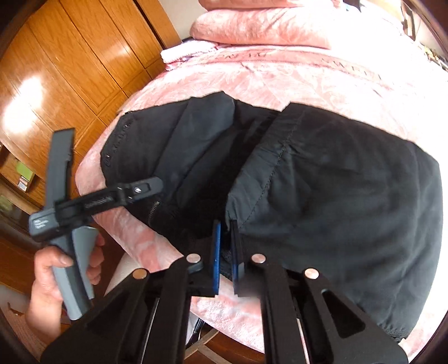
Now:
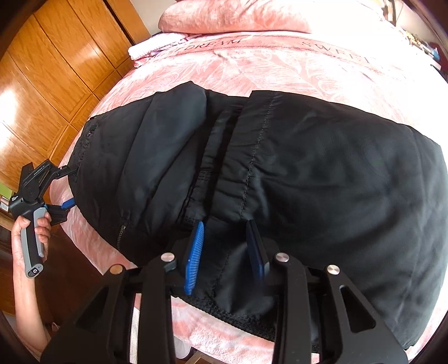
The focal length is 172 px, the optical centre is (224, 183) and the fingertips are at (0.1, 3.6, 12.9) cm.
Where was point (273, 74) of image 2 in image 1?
[292, 88]
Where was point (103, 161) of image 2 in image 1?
[139, 149]
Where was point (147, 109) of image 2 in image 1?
[184, 110]
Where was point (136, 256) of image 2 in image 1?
[165, 227]
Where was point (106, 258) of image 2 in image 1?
[133, 231]
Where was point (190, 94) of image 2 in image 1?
[222, 102]
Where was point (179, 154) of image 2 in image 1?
[209, 148]
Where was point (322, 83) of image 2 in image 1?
[333, 98]
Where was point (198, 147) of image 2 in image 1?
[226, 145]
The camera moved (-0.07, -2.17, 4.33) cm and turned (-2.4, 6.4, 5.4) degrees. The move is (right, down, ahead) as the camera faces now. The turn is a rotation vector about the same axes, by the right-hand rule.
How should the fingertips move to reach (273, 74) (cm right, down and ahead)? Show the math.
In image 1: (292, 88)
Lens distortion: too large to triangulate
Estimated depth ≈ 24.6 cm
Right of the camera ≈ 8.5 cm
Down from the camera ≈ -18.9 cm
Offset = (right, down, depth) - fingertips = (8.5, -18.9, 24.6) - (0.1, 3.6, 12.9) = (8.4, -22.5, 11.7) cm
Between the fingers? no
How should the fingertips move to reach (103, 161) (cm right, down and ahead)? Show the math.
In image 1: (139, 149)
Lens distortion: too large to triangulate
Estimated depth ≈ 20.8 cm
Right of the camera ≈ -18.1 cm
Down from the camera ≈ -3.4 cm
Offset = (right, down, depth) - fingertips = (-18.1, -3.4, 20.8) - (0.1, 3.6, 12.9) = (-18.2, -7.0, 7.9) cm
Between the fingers? no
